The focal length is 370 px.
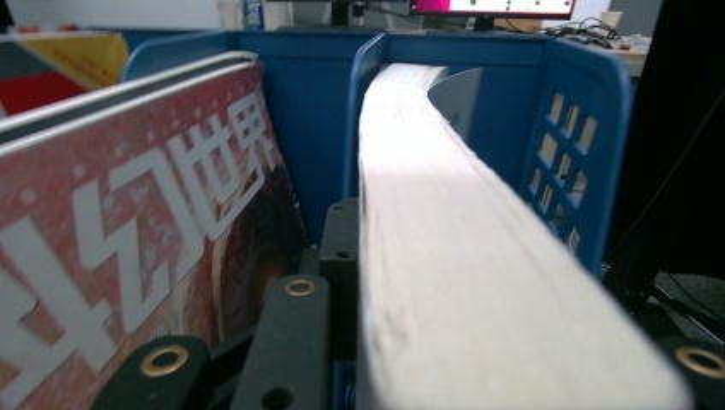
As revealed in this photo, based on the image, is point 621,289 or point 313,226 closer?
point 313,226

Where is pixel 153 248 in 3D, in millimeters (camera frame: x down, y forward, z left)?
(13, 109, 61)

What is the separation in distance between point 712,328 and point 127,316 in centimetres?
156.7

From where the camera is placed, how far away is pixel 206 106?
0.467 ft

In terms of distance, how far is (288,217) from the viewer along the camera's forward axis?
21.0 cm

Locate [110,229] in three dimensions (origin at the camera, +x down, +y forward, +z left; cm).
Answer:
(0.6, 9.5, 6.5)

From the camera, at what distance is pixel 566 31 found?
4.495 ft

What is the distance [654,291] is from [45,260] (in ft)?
4.926

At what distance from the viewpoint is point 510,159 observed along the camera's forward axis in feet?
0.673

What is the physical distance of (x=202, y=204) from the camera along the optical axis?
133 mm

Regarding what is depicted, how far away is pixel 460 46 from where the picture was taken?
0.184m

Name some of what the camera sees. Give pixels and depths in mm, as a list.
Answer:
- red magazine (129, 231): 101 mm

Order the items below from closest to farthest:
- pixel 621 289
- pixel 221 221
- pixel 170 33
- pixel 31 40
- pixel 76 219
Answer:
1. pixel 76 219
2. pixel 221 221
3. pixel 31 40
4. pixel 170 33
5. pixel 621 289

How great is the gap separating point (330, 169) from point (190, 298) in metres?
0.119

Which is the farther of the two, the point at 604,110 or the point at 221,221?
the point at 221,221

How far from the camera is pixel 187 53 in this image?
0.533 ft

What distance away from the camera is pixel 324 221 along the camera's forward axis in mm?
239

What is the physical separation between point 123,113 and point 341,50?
118mm
